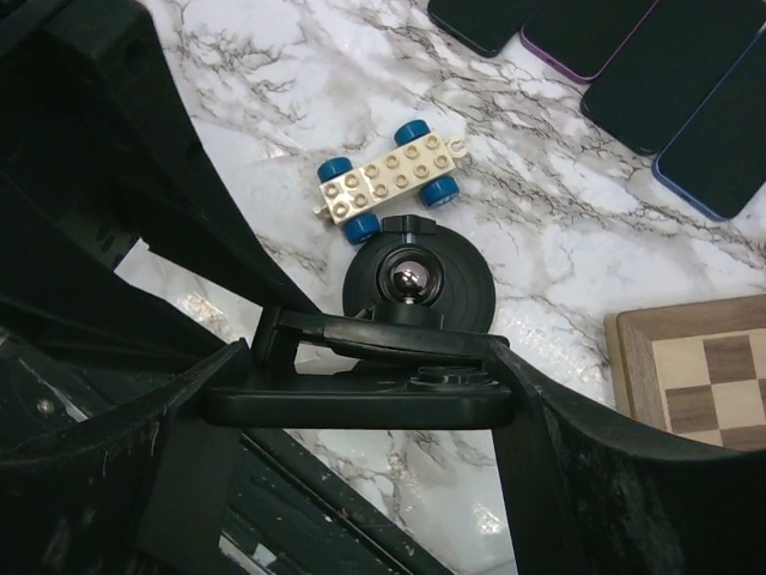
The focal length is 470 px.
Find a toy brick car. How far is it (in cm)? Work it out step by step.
Position in the image: (421, 162)
Opposite edges: (317, 214), (462, 144)
Apparent size = sqrt((462 - 317)^2 + (214 - 144)^2) = 161 px
True size ≈ 12.3 cm
Distance from the camera = focal length * true size / apparent size = 470 * 12.3 / 161 = 35.9 cm
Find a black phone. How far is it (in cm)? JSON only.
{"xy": [482, 24], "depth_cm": 36.5}
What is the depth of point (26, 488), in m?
0.06
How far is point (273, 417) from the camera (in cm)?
10.0
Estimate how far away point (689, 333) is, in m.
0.32
